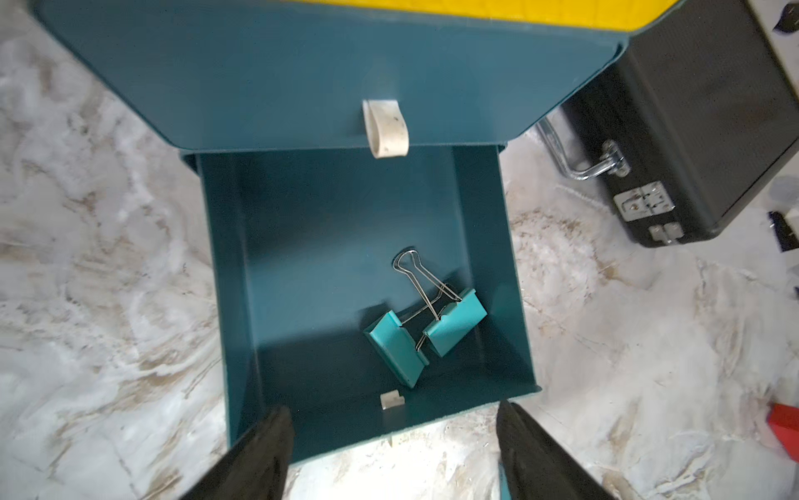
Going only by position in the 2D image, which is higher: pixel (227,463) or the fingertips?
The fingertips are higher in the 2D image.

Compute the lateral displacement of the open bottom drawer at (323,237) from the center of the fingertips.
Should be 5.5 cm left.

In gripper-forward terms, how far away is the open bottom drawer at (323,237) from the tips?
About 13.9 cm.

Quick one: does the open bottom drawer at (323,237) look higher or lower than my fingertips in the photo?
In the photo, the open bottom drawer at (323,237) appears higher than the fingertips.

